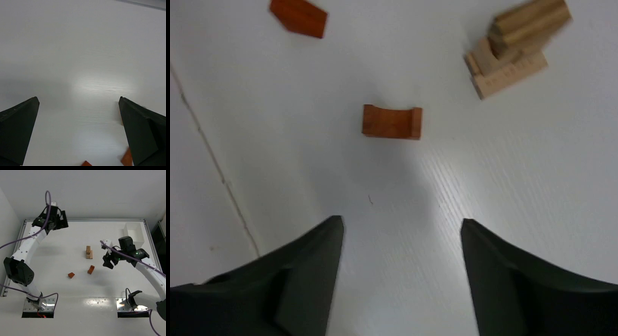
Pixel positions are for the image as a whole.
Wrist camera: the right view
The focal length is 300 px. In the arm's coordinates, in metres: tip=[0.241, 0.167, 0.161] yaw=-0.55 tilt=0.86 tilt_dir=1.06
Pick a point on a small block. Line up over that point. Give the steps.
Small block: pixel (298, 17)
Going straight down, the gripper lands at: (408, 206)
Gap right in the image ≈ -0.115 m
Gap up in the image ≈ 0.201 m
Image right, in the arm's axes = (cos(yaw), sin(yaw)) = (cos(-0.55), sin(-0.55)) = (0.853, -0.523)
Image up, in the arm's axes = (-sin(yaw), cos(yaw)) = (0.523, 0.853)
Move = gap right · image right + gap up · image up = -0.115 · (0.853, -0.523) + 0.201 · (0.523, 0.853) = (0.007, 0.232) m
Goal = tip + move = (0.241, 0.167) + (0.007, 0.232) = (0.248, 0.399) m
Length of the move = √(0.007² + 0.232²) = 0.232 m
Lined up before moving (within 0.02 m)? 0.232 ≥ 0.02, so no
